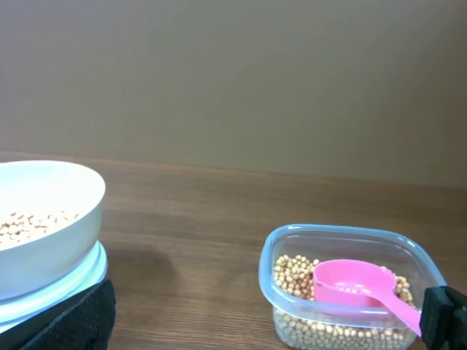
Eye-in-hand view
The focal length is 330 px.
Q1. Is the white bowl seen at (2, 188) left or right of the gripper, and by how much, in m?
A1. 0.291m to the left

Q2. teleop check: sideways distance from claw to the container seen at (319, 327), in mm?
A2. 36mm to the right

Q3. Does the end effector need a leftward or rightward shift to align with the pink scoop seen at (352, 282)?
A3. right

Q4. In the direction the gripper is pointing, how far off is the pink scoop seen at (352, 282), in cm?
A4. around 17.8cm

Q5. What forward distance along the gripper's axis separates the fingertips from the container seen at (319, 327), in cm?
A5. around 11.9cm

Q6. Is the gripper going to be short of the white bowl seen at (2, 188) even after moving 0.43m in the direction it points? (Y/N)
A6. N

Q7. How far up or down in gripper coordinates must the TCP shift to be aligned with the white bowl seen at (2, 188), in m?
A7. 0.079m down

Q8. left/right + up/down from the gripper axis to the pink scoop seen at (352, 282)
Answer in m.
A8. 0.075m to the right; 0.152m down

